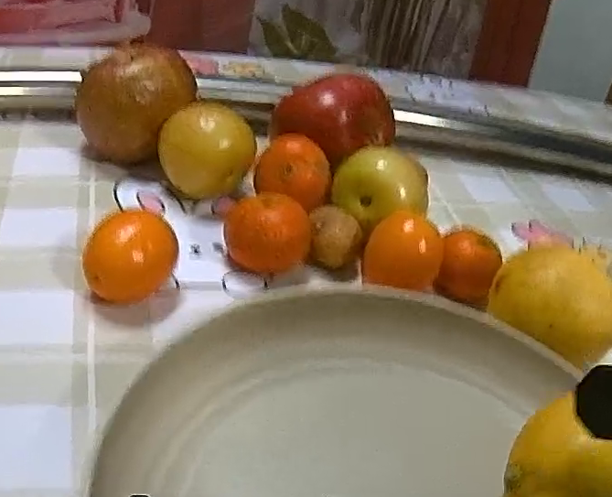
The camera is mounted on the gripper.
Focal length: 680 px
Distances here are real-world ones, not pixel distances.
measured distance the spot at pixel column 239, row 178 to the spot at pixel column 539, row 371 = 163 mm
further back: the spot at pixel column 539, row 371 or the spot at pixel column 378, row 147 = The spot at pixel column 378, row 147
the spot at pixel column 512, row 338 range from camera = 252 mm
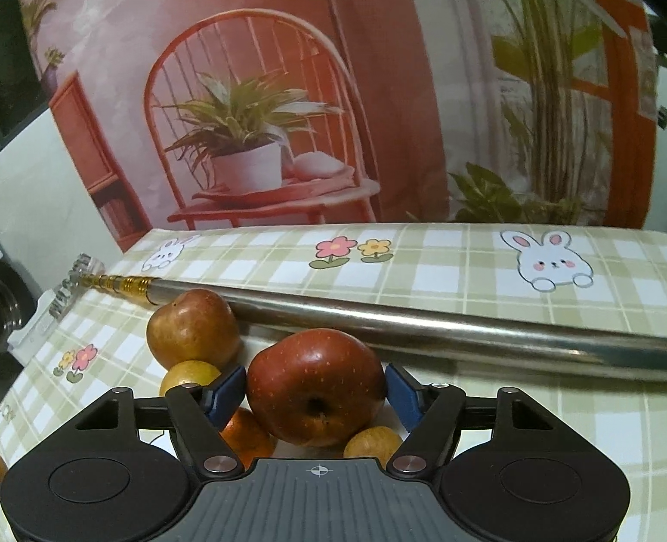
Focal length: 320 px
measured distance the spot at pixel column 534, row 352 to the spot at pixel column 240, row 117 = 540 mm
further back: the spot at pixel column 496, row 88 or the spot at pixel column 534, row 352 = The spot at pixel column 496, row 88
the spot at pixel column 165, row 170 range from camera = 600 mm
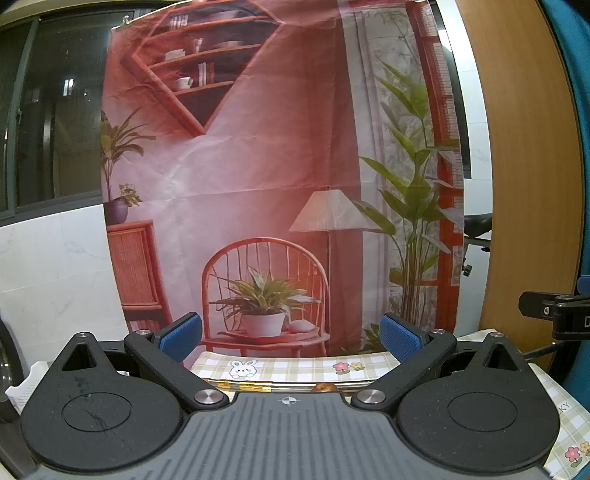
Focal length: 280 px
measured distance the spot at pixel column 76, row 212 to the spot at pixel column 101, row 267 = 311 mm
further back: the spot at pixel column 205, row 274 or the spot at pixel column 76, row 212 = The spot at pixel column 76, row 212
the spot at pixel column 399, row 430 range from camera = 49 mm
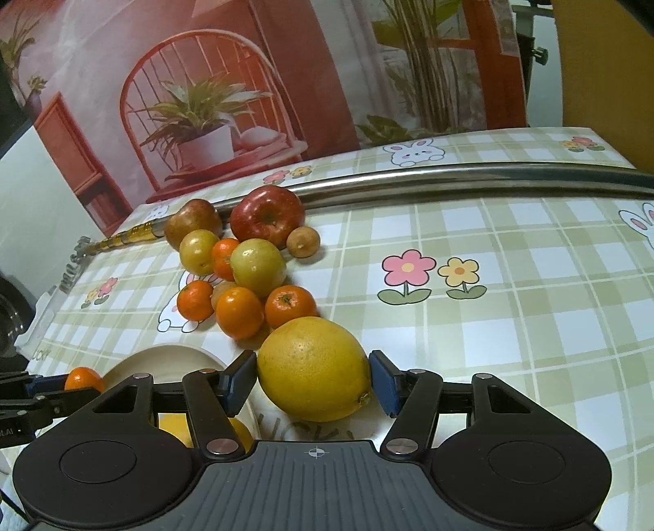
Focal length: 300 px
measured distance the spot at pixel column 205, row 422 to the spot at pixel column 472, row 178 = 294 mm
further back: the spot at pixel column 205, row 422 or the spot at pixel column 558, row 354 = The spot at pixel column 558, row 354
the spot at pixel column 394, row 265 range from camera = 241 mm
